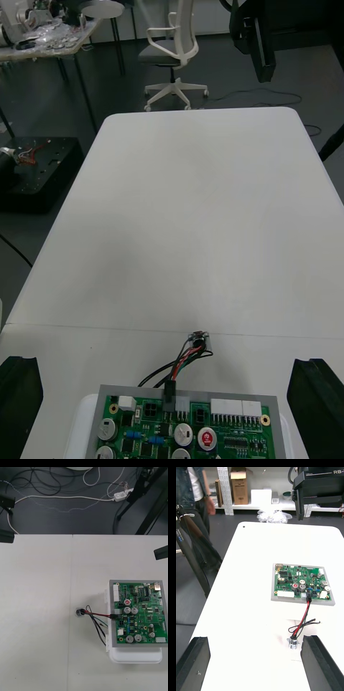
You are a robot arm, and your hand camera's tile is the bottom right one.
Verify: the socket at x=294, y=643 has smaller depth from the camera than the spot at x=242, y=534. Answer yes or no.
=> yes
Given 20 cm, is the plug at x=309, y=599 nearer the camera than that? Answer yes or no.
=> no
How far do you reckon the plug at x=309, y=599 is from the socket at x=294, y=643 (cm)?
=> 15.1
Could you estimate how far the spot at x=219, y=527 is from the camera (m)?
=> 2.384
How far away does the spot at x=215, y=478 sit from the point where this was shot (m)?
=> 2.579
